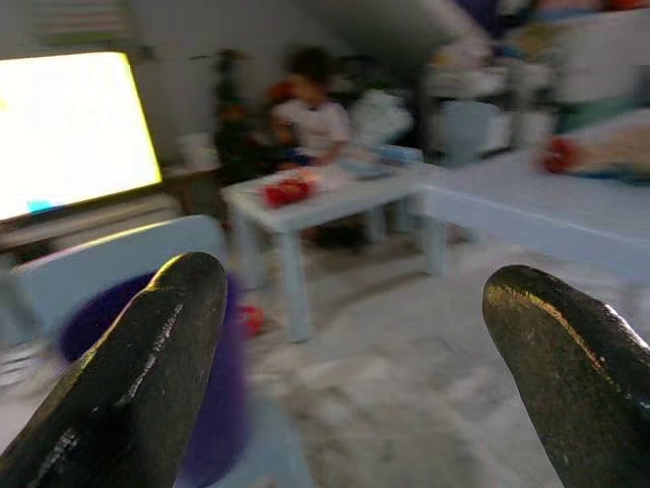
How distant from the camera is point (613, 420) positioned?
6.2cm

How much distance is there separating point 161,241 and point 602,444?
89.8 centimetres

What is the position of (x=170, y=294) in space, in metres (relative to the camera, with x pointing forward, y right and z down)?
(0.075, -0.029, 0.009)

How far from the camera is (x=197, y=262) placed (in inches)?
3.59

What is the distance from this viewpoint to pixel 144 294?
7.6cm

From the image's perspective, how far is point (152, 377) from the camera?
0.201 ft

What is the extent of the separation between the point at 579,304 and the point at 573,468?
29 millimetres

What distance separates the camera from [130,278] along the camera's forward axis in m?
0.778

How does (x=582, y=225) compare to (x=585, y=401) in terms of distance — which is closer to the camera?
(x=585, y=401)

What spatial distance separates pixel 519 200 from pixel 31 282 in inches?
33.96

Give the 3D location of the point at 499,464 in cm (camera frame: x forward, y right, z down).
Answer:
(95.6, 39.6, 51.2)

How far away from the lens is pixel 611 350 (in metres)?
0.066

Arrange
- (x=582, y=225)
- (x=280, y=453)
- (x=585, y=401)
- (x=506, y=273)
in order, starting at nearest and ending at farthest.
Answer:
(x=585, y=401) < (x=506, y=273) < (x=582, y=225) < (x=280, y=453)

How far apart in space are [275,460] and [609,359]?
876 millimetres

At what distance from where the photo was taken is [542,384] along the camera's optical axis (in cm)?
8.0

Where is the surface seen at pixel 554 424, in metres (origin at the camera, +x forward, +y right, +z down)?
(0.077, 0.042, 0.034)

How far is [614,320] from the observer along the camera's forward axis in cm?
7.2

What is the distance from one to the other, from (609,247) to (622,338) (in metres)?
0.390

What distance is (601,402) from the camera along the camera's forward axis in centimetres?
6.3

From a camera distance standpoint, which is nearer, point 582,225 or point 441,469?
point 582,225

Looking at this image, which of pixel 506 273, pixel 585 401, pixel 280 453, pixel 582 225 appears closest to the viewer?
pixel 585 401

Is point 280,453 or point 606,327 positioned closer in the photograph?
point 606,327
